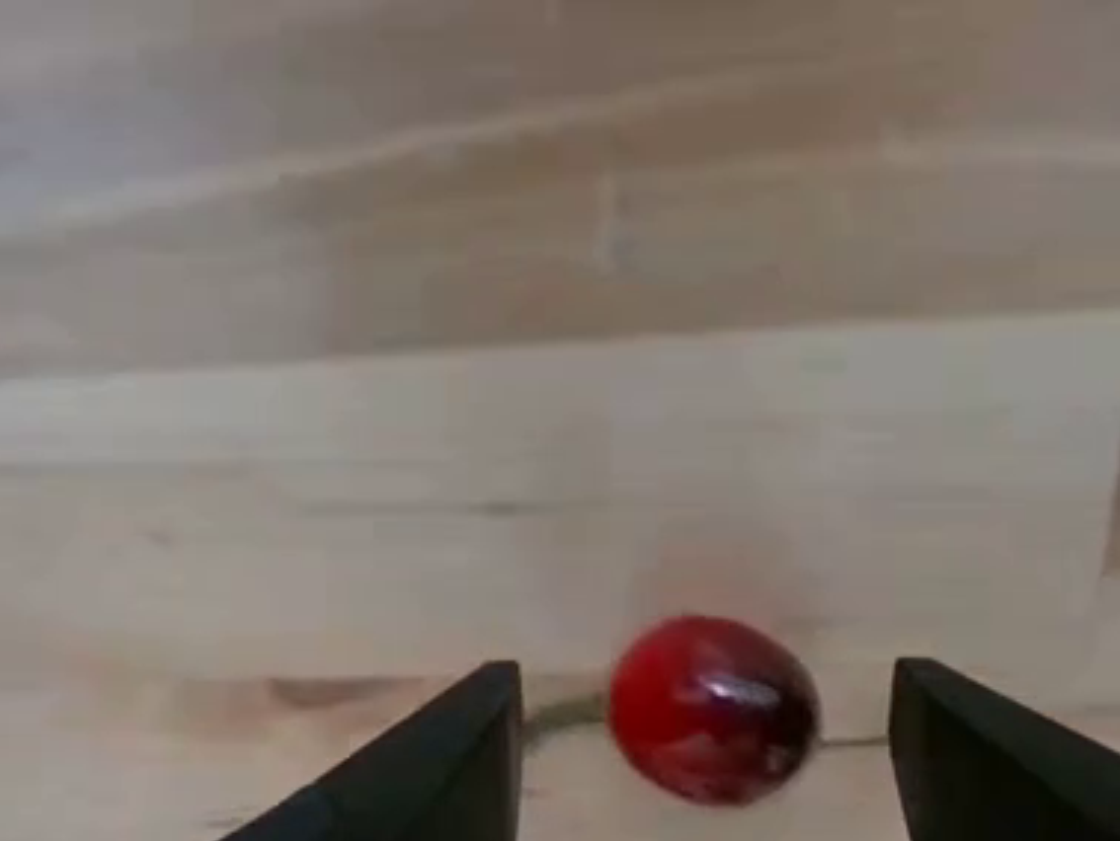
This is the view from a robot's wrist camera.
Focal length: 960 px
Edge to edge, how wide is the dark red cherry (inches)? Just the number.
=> 0.9
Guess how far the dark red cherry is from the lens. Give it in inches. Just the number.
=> 4.1
